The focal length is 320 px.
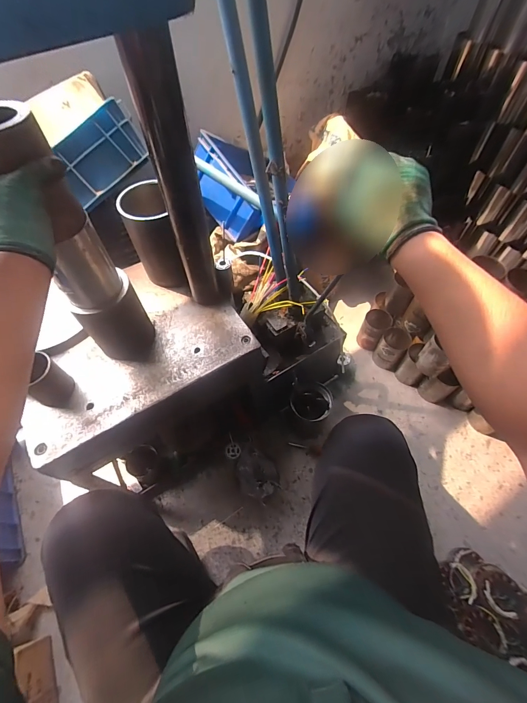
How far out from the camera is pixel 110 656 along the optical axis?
0.414 meters

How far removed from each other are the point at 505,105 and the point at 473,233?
442 millimetres

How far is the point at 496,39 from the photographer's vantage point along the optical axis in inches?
41.31

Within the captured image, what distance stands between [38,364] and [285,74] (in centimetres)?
118.9

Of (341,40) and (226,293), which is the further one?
(341,40)

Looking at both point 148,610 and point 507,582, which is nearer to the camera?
point 148,610

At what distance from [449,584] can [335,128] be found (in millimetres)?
1320

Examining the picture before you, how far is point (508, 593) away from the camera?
0.702 m

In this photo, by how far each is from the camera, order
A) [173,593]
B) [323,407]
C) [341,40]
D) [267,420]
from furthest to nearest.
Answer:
1. [341,40]
2. [267,420]
3. [323,407]
4. [173,593]

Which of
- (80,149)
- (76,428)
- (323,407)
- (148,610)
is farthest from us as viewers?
(323,407)

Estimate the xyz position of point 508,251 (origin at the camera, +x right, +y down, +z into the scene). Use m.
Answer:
(0.996, -0.405, 1.286)

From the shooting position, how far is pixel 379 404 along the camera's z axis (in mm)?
1047

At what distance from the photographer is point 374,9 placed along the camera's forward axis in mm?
1095

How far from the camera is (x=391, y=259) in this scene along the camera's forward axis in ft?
1.146

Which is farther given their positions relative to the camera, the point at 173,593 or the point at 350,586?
the point at 173,593

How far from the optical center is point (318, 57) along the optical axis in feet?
3.633

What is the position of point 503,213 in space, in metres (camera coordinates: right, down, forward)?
(0.959, -0.549, 1.259)

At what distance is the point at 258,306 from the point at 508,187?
3.766ft

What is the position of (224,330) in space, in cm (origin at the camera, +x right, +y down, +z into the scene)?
(-8.4, -4.5, 68.2)

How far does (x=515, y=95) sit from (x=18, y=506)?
6.698ft

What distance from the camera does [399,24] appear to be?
1.176 metres

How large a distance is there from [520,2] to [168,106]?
1314mm

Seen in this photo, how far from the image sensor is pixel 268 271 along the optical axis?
79.2 centimetres
